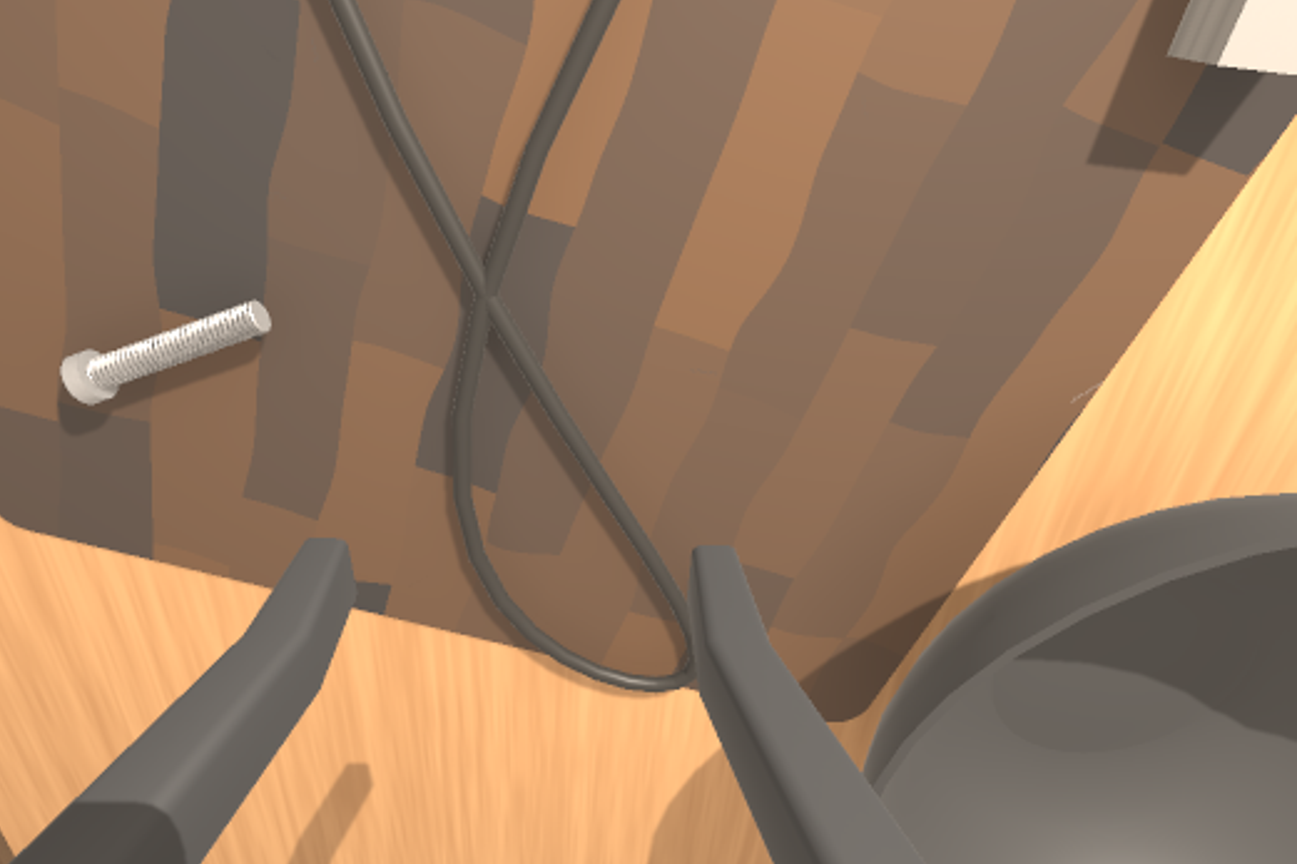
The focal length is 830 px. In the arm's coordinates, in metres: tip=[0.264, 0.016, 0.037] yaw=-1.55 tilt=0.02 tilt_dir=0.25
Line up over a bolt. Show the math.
Bolt: at (160, 349)
Going straight down, the gripper lands at: (557, 312)
Offset right in the image ≈ -0.092 m
Offset up in the image ≈ -0.008 m
Image right, in the arm's axes = (cos(yaw), sin(yaw)) = (cos(-1.55), sin(-1.55)) = (0.021, -1.000)
Image up, in the arm's axes = (-sin(yaw), cos(yaw)) = (1.000, 0.021)
Move = offset right * image right + offset up * image up = -0.092 * (0.021, -1.000) + (-0.008) * (1.000, 0.021) = (-0.010, 0.092) m
Goal = tip + move = (0.264, 0.016) + (-0.010, 0.092) = (0.254, 0.108) m
Distance to move = sqrt((-0.010)^2 + 0.092^2) = 0.093 m
Lined up before the move (within 0.02 m)? 0.093 >= 0.02, so no
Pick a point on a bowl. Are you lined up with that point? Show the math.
Bowl: at (1116, 763)
Going straight down, the gripper lands at: (557, 312)
Offset right in the image ≈ 0.187 m
Offset up in the image ≈ -0.152 m
Image right, in the arm's axes = (cos(yaw), sin(yaw)) = (cos(-1.55), sin(-1.55)) = (0.021, -1.000)
Image up, in the arm's axes = (-sin(yaw), cos(yaw)) = (1.000, 0.021)
Move = offset right * image right + offset up * image up = 0.187 * (0.021, -1.000) + (-0.152) * (1.000, 0.021) = (-0.148, -0.190) m
Goal = tip + move = (0.264, 0.016) + (-0.148, -0.190) = (0.116, -0.174) m
Distance to move = sqrt((-0.148)^2 + (-0.190)^2) = 0.241 m
Lined up (within 0.02 m)? 0.241 >= 0.02, so no
